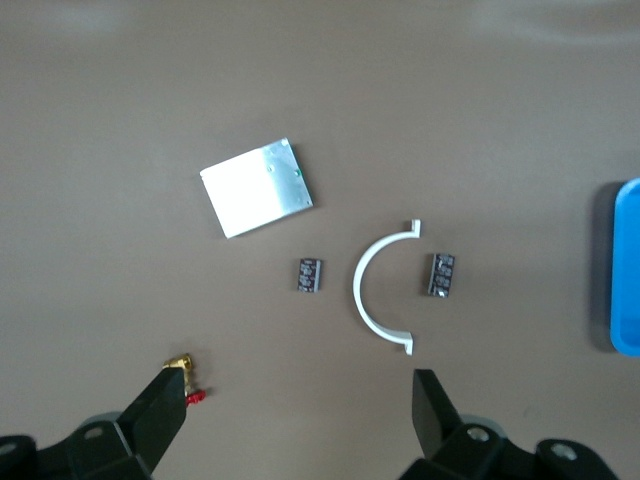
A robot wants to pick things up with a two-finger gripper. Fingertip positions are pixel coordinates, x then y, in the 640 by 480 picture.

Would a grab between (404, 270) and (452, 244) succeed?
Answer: No

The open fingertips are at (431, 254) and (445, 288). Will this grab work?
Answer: No

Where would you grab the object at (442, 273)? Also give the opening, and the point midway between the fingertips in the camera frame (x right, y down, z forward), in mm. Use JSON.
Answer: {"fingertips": [[422, 271], [453, 275]], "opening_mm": 49, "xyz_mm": [173, 43, 582]}

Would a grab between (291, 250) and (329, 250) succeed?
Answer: No

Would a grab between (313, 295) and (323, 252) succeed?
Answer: Yes

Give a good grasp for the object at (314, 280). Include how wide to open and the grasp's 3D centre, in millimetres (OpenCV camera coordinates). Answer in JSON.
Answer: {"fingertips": [[293, 271], [325, 274]], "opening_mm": 48, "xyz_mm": [-20, 43, 580]}

